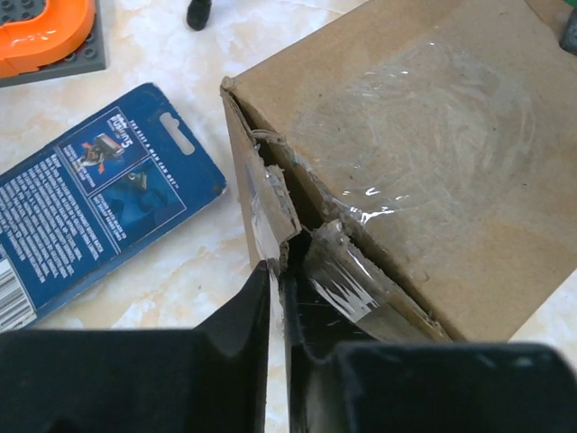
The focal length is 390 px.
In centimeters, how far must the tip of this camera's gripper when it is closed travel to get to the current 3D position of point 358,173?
6.4

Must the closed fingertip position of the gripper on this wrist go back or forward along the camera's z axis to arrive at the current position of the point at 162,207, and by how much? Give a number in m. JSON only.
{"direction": "forward", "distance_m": 0.101}

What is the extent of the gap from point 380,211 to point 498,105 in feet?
0.155

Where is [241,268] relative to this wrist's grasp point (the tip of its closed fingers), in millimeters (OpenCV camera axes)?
(-30, 17, 123)

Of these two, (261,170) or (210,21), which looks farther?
(210,21)

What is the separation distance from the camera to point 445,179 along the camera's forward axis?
0.098 meters

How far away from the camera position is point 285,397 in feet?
0.226

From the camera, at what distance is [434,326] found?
90 mm

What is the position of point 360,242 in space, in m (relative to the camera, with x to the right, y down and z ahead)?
(0.017, 0.006, 0.095)

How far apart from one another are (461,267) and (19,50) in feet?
1.122

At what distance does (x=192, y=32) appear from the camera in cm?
33.2

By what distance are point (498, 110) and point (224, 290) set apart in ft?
0.676

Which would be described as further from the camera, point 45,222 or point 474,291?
point 45,222

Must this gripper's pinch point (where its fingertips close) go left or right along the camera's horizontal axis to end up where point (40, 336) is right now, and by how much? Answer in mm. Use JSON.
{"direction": "left", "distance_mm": 18}

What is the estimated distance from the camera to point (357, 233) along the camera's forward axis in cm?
9.4

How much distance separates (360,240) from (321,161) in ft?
0.070

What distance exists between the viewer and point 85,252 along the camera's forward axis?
242 mm

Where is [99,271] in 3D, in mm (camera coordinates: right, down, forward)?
(-118, 34, 239)

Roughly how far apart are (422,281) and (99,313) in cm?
23.7

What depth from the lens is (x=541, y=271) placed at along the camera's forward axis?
9.5 cm

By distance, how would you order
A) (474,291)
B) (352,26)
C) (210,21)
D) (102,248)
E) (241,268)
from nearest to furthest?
(474,291), (352,26), (102,248), (241,268), (210,21)

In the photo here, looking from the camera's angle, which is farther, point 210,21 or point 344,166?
point 210,21

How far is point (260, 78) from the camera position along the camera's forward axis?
0.104 m

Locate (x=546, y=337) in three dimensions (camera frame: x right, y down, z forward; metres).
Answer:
(0.176, 0.083, 0.268)

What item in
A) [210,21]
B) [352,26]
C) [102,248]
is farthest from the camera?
[210,21]

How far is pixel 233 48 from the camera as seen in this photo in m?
0.329

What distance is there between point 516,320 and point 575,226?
3.0 cm
